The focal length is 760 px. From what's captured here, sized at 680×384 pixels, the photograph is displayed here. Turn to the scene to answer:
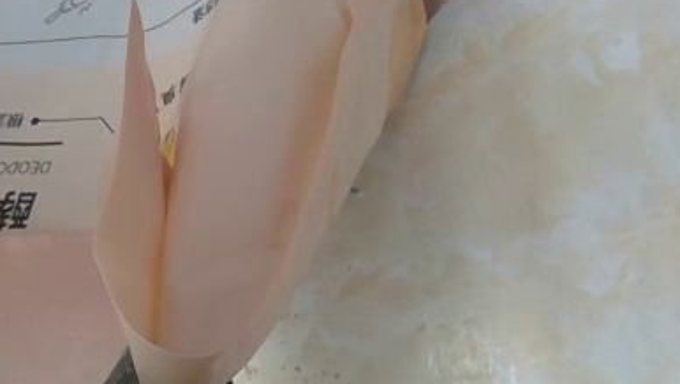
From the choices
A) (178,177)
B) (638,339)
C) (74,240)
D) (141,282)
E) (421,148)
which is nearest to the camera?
(141,282)

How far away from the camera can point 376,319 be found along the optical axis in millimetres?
320

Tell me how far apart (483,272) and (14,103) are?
188mm

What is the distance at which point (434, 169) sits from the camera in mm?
316

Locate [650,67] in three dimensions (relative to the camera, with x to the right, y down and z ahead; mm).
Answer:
(106, -43, 293)

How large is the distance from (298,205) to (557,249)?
0.575 feet

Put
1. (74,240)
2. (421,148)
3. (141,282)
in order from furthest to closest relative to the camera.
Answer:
(421,148), (74,240), (141,282)

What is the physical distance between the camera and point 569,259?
29.7 centimetres

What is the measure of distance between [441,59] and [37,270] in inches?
7.67

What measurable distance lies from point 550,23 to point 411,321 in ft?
0.41

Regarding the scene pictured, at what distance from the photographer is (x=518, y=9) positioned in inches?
12.15

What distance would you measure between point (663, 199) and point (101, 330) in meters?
0.21

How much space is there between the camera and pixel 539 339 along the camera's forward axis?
11.77 inches

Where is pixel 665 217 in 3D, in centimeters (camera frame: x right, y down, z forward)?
(11.0, 0.9, 28.8)

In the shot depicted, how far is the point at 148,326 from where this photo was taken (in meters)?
0.11

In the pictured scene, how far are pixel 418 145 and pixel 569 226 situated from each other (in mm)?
64

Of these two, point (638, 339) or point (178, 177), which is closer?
point (178, 177)

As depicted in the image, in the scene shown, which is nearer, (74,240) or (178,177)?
(178,177)

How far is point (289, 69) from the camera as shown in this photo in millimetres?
162

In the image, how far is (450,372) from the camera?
0.31 m

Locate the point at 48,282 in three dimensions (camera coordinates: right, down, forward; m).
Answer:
(-0.070, 0.022, 0.173)

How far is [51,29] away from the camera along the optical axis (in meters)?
0.22
